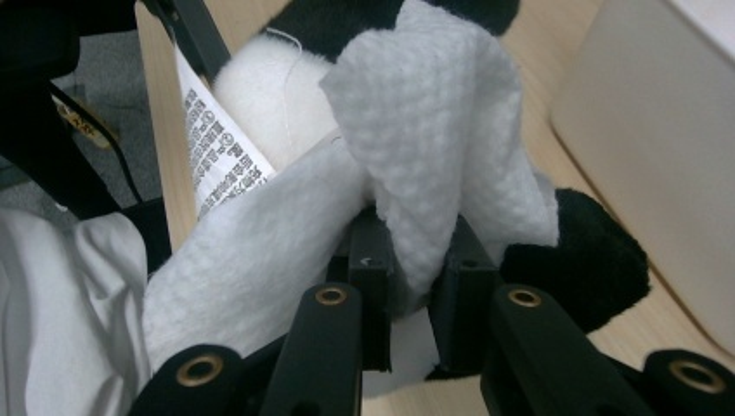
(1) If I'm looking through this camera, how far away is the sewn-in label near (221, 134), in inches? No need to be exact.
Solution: 4 in.
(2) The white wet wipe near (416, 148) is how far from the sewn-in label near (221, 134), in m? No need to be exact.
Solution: 0.06 m.
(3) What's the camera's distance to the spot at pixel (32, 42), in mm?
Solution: 345 mm.
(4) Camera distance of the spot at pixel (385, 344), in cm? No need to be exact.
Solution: 8 cm.
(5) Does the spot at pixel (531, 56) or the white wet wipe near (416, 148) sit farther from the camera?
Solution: The spot at pixel (531, 56).
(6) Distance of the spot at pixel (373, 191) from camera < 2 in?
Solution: No.
